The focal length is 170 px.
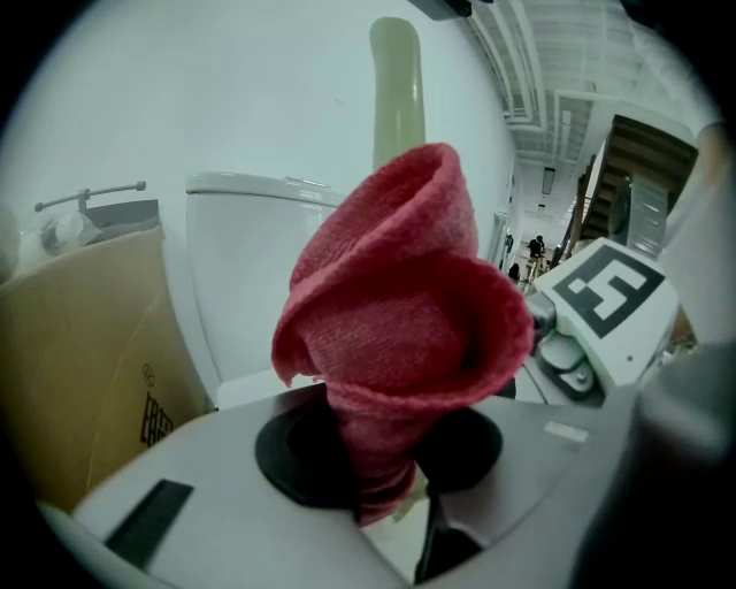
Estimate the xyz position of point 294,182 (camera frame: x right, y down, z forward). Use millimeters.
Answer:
(-109, -164, 219)

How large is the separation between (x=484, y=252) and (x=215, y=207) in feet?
8.00

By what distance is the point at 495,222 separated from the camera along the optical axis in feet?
6.26

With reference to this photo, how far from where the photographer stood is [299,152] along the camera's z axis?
370 mm

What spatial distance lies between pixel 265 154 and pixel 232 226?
0.29m

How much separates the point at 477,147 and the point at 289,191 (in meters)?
1.64

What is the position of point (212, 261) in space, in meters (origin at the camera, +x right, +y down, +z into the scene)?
(-0.210, -0.042, 0.183)

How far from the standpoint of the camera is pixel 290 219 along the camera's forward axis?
236mm

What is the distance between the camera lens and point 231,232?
189mm

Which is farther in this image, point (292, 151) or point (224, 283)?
point (292, 151)

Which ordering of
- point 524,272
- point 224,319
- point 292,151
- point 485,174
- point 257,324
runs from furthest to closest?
point 524,272
point 485,174
point 292,151
point 257,324
point 224,319

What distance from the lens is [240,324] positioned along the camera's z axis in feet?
0.77

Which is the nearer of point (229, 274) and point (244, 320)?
point (229, 274)

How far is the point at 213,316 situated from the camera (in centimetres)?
20.3

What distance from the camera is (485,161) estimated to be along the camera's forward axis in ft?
3.87

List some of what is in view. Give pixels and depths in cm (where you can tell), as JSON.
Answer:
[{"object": "cardboard box", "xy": [82, 344]}, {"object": "white toilet cistern", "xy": [248, 266], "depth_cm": 21.8}, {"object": "marker cube", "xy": [604, 292]}, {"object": "pale green toilet brush handle", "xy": [396, 92]}, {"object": "red cloth", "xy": [403, 344]}]

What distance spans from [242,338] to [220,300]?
0.240 feet

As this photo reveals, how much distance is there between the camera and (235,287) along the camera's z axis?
21.4 cm
